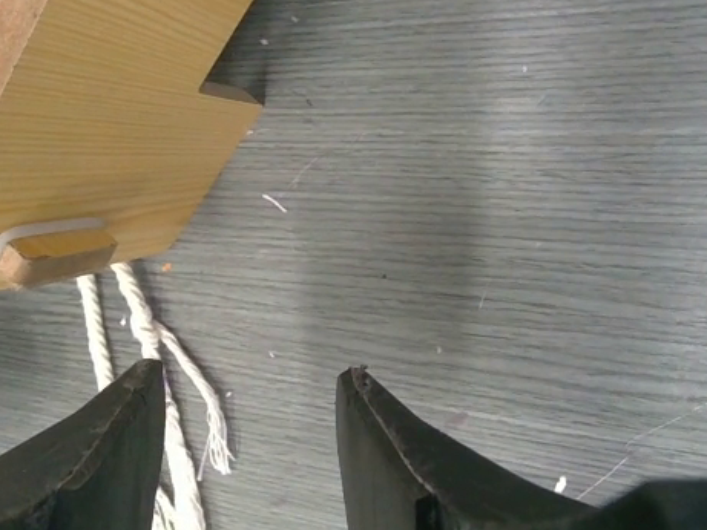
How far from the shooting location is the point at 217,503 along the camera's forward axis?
0.787 ft

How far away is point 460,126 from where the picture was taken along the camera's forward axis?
19.8 centimetres

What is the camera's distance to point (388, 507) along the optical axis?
8.7 cm

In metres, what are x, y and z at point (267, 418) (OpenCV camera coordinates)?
(-0.030, 0.054, 0.229)

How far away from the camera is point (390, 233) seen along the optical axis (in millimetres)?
208

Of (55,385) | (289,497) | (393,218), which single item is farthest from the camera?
(55,385)

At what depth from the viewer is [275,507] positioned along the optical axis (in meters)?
0.233

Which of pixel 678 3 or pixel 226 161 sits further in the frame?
pixel 226 161

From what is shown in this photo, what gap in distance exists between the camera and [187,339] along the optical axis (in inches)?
9.19

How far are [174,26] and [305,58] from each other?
0.070 m

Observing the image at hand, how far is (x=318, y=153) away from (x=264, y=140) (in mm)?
19

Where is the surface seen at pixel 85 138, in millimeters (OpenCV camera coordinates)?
(-59, -28, 142)

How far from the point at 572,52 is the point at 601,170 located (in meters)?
0.032

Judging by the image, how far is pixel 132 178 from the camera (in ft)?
0.561

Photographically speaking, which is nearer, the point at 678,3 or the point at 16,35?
the point at 16,35

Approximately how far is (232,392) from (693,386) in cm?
14.1

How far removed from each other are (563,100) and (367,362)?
0.313 feet

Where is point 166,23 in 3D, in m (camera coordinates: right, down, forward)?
(-0.040, -0.051, 0.140)

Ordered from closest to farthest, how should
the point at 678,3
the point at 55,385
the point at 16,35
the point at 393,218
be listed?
the point at 16,35 < the point at 678,3 < the point at 393,218 < the point at 55,385

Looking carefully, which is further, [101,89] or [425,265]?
[425,265]

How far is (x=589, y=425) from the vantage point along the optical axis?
20.0cm

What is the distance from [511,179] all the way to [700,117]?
47 millimetres

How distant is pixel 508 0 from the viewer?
0.625 feet
